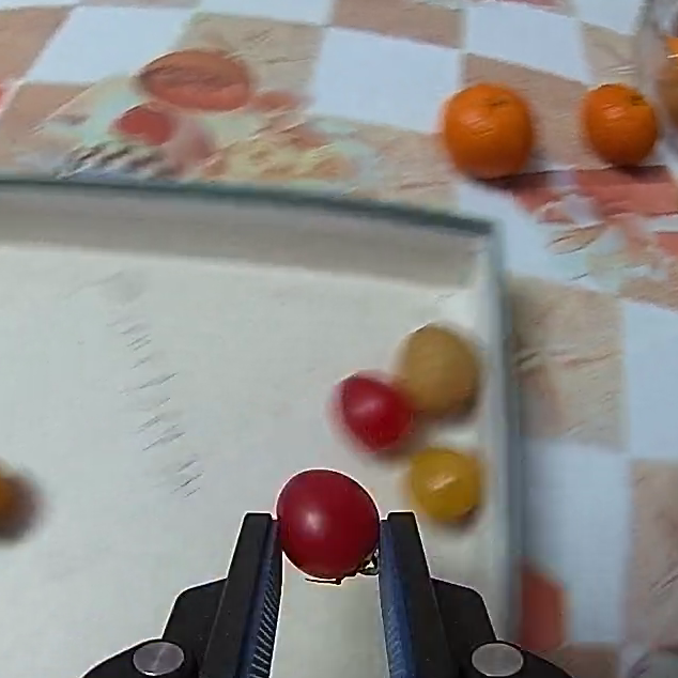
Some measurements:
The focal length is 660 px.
**If things can only be pushed leftward in the camera's view, which of the red cherry tomato at [326, 518] or the yellow cherry tomato at [445, 483] should be pushed to widen the gap between them?**
The red cherry tomato

**To make the red cherry tomato at [326, 518]'s bounding box enclose the yellow cherry tomato at [445, 483] as well, do you extend it on the right or left side?**
Right

**A rope from the camera is just long enough to reach the red cherry tomato at [326, 518]. Would it reach the yellow cherry tomato at [445, 483] too?**
No

